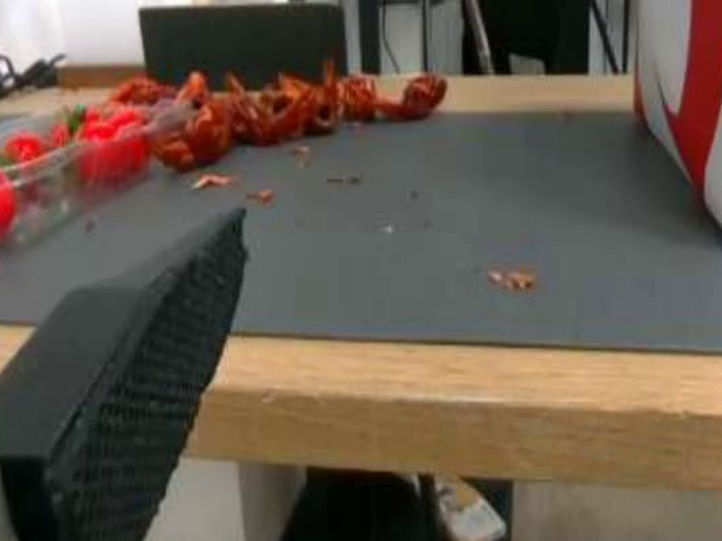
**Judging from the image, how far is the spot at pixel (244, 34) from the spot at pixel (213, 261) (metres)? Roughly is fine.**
Around 0.72 m.

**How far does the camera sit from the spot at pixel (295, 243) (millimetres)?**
Around 336 mm.

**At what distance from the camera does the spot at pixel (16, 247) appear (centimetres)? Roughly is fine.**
Around 36 cm.

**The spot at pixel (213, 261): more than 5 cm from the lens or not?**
Yes.

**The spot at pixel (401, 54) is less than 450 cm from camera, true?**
Yes.

